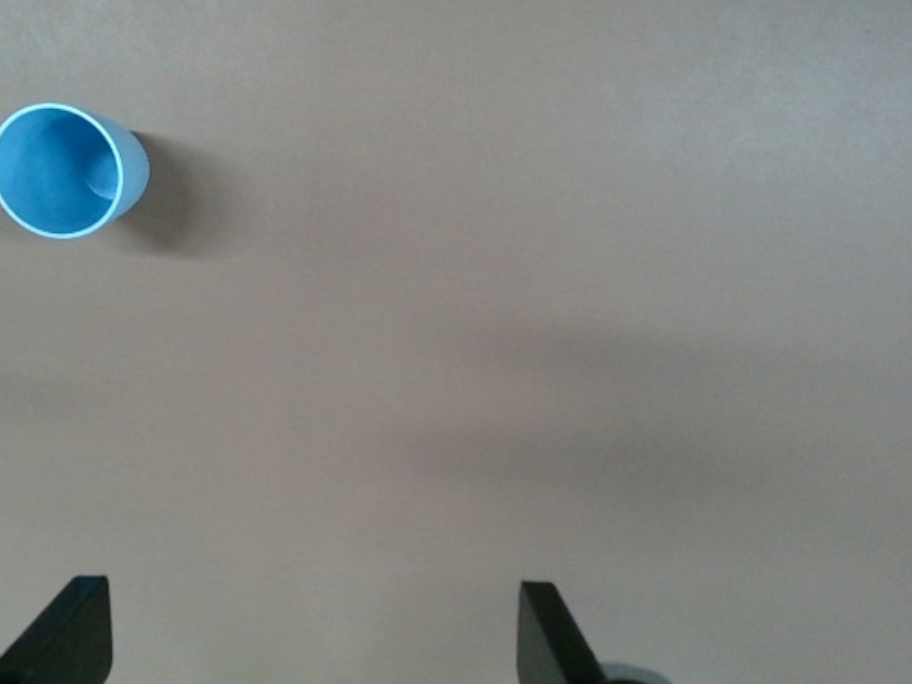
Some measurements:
**Question:** Distance of the light-blue cup from the gripper fingertips? Give it in m.
**Answer:** About 0.424 m.

